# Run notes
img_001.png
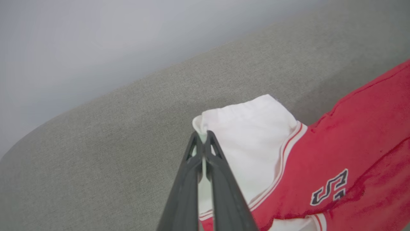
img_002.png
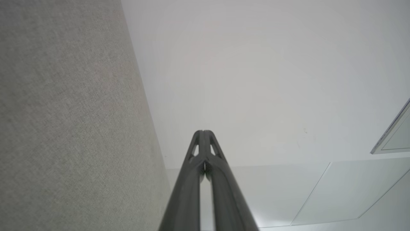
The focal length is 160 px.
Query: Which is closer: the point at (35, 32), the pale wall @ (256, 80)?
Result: The point at (35, 32)
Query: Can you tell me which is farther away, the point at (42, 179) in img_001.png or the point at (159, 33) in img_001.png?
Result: The point at (159, 33) in img_001.png
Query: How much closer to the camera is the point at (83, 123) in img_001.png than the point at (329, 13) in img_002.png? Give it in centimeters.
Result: 16.5cm
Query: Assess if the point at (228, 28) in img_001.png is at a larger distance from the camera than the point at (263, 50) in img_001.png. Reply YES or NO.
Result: YES
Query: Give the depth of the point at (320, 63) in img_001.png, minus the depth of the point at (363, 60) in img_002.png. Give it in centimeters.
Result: -19.1cm
